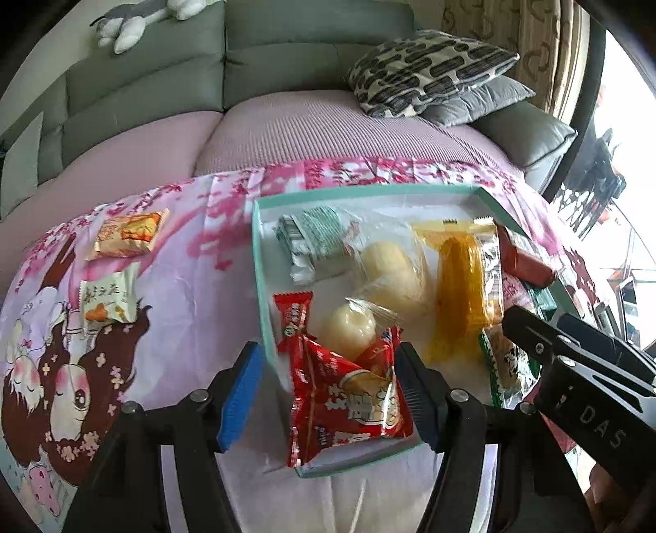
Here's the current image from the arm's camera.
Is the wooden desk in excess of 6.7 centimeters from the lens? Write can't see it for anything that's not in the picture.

can't see it

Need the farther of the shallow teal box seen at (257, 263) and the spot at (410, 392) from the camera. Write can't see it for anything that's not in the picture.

The shallow teal box seen at (257, 263)

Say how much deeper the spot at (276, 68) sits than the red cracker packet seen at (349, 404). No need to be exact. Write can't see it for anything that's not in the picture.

About 51 centimeters

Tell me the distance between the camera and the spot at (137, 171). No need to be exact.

About 37 centimeters

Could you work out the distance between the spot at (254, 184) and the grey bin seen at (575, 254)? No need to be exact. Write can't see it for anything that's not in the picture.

can't see it

